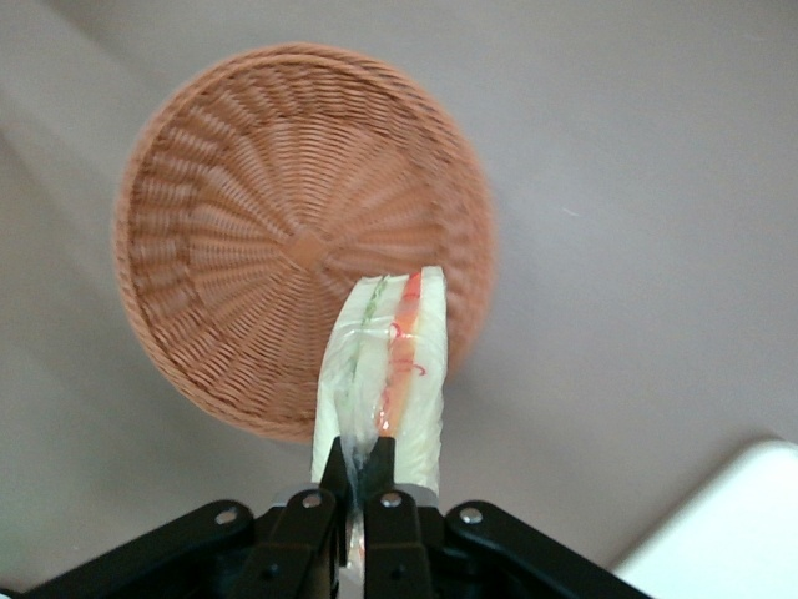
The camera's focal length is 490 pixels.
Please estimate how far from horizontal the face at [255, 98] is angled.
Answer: 53°
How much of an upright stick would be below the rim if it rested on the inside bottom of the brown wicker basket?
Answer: 0.043 m
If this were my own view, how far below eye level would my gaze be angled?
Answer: 81°
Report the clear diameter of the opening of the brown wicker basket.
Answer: 0.271 m
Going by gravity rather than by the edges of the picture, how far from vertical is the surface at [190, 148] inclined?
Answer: 35°
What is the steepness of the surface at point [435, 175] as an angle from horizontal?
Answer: 59°
